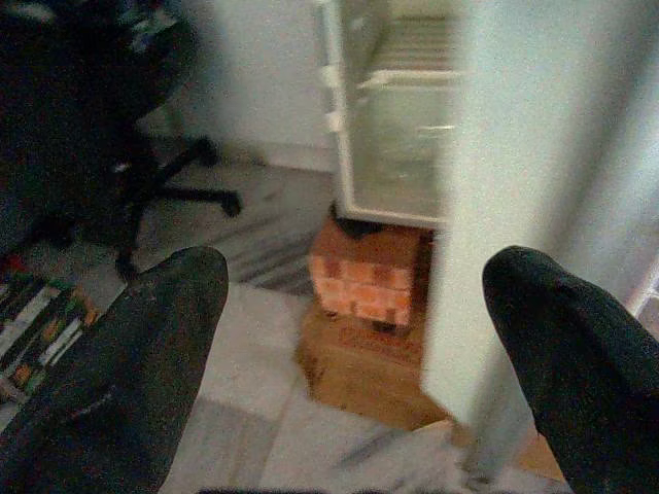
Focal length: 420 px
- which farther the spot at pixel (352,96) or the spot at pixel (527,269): The spot at pixel (352,96)
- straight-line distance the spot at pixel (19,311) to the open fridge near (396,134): 34.2 in
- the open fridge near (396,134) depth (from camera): 32.7 in
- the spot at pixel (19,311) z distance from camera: 34.9 in
